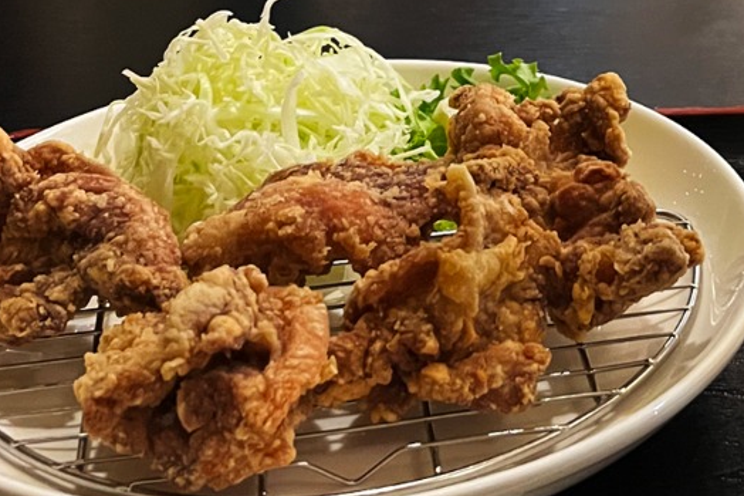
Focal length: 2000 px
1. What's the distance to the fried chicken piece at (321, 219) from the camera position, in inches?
about 23.6 in
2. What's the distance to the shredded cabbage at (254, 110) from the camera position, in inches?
about 28.3 in
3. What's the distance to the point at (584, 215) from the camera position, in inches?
about 24.2 in
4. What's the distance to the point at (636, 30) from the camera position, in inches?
about 33.5 in
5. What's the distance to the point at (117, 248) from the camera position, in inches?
about 23.2 in
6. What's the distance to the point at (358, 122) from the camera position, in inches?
about 28.6 in
